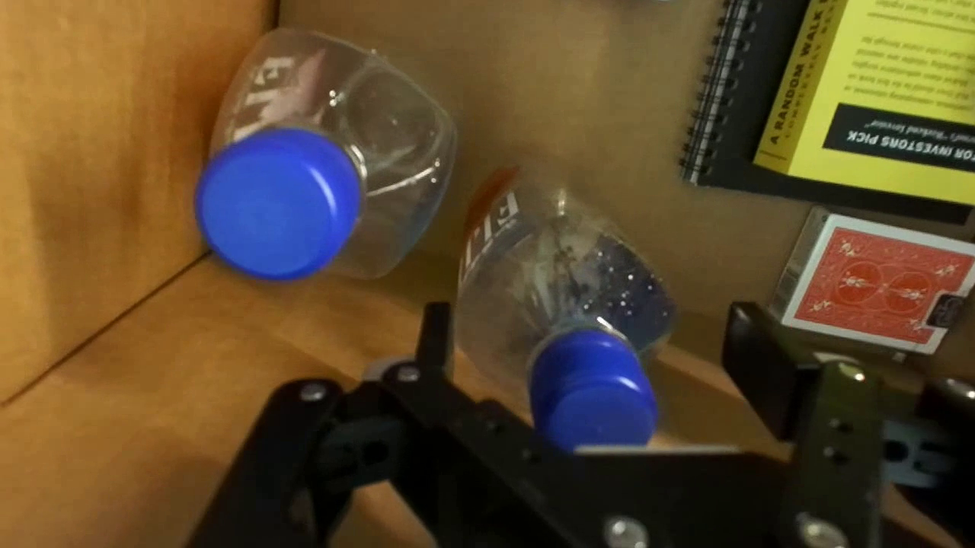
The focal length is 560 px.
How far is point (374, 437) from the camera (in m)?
0.113
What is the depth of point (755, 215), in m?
0.297
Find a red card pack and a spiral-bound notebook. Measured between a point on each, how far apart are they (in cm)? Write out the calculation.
Red card pack: pixel (883, 282), depth ≈ 29.6 cm
Spiral-bound notebook: pixel (731, 153), depth ≈ 27.7 cm
Offset in the image plane ≈ 10.9 cm
Depth offset = 29.6 − 27.7 = 1.9 cm
Straight-line distance = √(offset in the image plane² + depth offset²) = √(10.9² + 1.9²) = 11.1 cm
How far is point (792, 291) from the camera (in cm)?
30.0
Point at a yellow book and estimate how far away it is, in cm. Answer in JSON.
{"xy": [883, 107], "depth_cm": 24.0}
